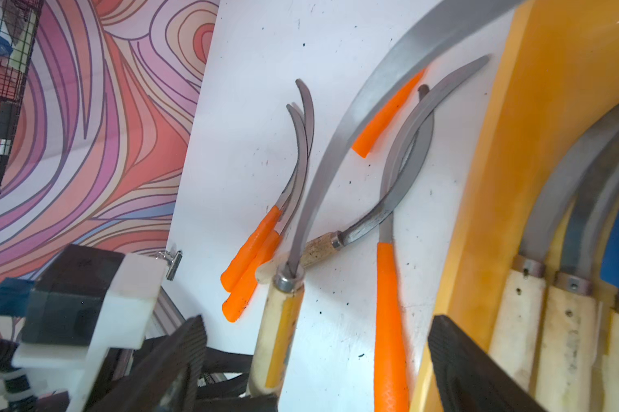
Question: To line up the gripper with the metal ferrule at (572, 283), which way, right or left, should the gripper be moved in the camera's view?
Answer: right

Question: What sign is the metal ferrule's horizontal offset from centre if leftward counts as positive, positive or negative?
Answer: negative

